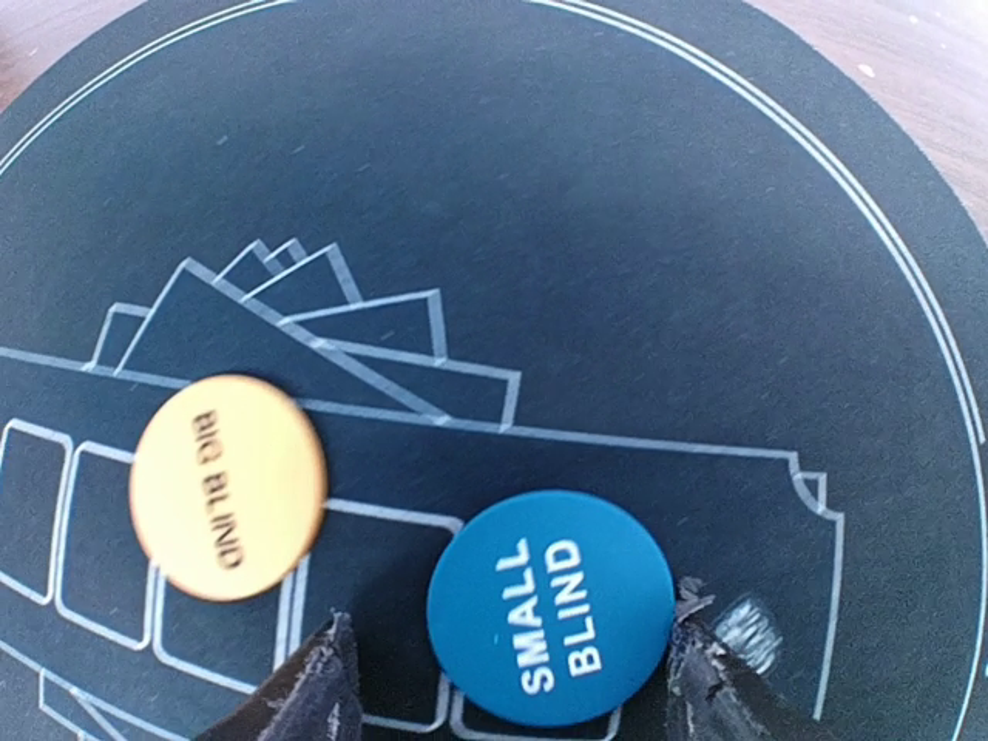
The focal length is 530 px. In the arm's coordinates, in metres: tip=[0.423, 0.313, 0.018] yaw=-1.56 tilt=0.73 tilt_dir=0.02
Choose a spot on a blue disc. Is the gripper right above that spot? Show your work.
Blue disc: pixel (553, 598)
Spot straight below the gripper: (510, 647)
Error right in the picture ≈ 0.008 m
Error up in the picture ≈ 0.010 m
Picture right, in the arm's axes = (cos(yaw), sin(yaw)) = (cos(-1.56), sin(-1.56)) = (0.011, -1.000)
Picture up, in the arm's axes = (-sin(yaw), cos(yaw)) = (1.000, 0.011)
Move = error right × picture right + error up × picture up = 0.008 × (0.011, -1.000) + 0.010 × (1.000, 0.011) = (0.010, -0.008) m
Goal = tip + move = (0.423, 0.313) + (0.010, -0.008) = (0.433, 0.305) m
Distance to move = √(0.010² + (-0.008)²) = 0.013 m
Lined up (within 0.02 m)? 0.013 < 0.02, so yes
